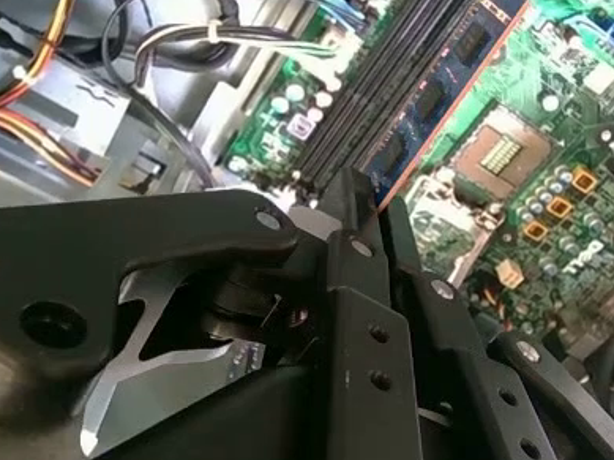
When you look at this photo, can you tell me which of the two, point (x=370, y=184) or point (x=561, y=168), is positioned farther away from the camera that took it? I'd go with point (x=561, y=168).
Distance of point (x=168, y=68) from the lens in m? I'd estimate 0.311m.
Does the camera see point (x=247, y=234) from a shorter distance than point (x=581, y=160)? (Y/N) Y
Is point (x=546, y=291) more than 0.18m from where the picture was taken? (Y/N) Y
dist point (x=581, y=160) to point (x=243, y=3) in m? Around 0.187m.
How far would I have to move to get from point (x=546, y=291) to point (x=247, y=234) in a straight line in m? It's about 0.300m.
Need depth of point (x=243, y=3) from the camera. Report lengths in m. I'd estimate 0.295m.
